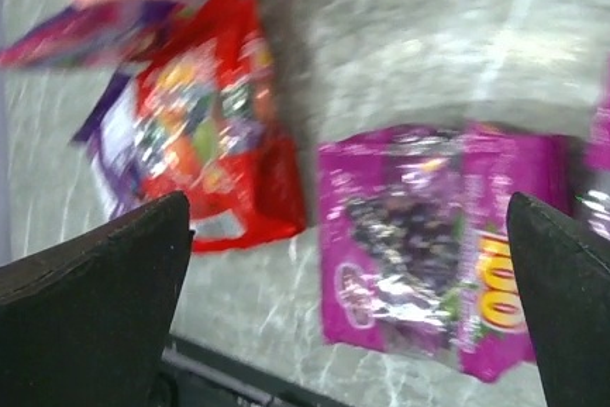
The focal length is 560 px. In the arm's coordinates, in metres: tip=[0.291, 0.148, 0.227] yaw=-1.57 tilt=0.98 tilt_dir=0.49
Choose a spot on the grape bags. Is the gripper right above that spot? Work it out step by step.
Grape bags: at (434, 247)
Spot straight below the gripper: (546, 161)
Offset right in the image ≈ -0.054 m
Offset up in the image ≈ -0.049 m
Image right, in the arm's axes = (cos(yaw), sin(yaw)) = (cos(-1.57), sin(-1.57)) = (0.001, -1.000)
Image up, in the arm's axes = (-sin(yaw), cos(yaw)) = (1.000, 0.001)
Move = offset right · image right + offset up · image up = -0.054 · (0.001, -1.000) + (-0.049) · (1.000, 0.001) = (-0.049, 0.054) m
Target = tip + move = (0.291, 0.148) + (-0.049, 0.054) = (0.242, 0.202) m
Distance to move = √((-0.049)² + 0.054²) = 0.073 m
Lined up (within 0.02 m)? 0.073 ≥ 0.02, so no
